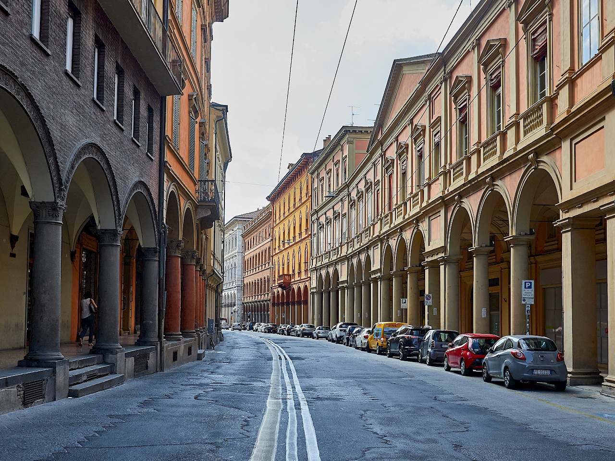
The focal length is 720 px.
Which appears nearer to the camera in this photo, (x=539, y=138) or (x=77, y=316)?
(x=539, y=138)

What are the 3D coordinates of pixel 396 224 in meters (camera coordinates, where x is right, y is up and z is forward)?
(5.20, 0.38, 42.19)

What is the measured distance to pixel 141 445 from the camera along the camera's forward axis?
8.72 meters

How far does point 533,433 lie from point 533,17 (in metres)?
16.1

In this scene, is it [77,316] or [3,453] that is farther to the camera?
[77,316]

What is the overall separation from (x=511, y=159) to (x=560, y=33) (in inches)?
180

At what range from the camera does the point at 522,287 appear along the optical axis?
20.5 meters

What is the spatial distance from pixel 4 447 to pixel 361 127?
56.2 meters

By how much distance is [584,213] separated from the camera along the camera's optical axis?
1825 cm

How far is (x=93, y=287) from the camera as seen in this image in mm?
28047

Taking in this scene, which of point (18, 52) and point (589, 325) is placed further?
point (589, 325)

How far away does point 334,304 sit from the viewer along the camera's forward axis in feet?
217

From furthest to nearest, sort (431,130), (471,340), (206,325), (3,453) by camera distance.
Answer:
(206,325), (431,130), (471,340), (3,453)

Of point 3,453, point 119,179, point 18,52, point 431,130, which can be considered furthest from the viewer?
point 431,130

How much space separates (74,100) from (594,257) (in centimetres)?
1326

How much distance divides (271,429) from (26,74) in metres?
7.08

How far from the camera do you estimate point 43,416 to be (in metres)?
11.1

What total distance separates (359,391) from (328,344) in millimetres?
32001

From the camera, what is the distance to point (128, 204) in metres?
20.9

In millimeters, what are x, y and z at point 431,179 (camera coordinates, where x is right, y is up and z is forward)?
(5989, 2444, 34688)

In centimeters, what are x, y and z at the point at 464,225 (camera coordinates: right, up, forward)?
(701, 22, 3206)

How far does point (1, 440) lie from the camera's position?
8898 millimetres

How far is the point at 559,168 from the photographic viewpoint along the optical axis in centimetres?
2017
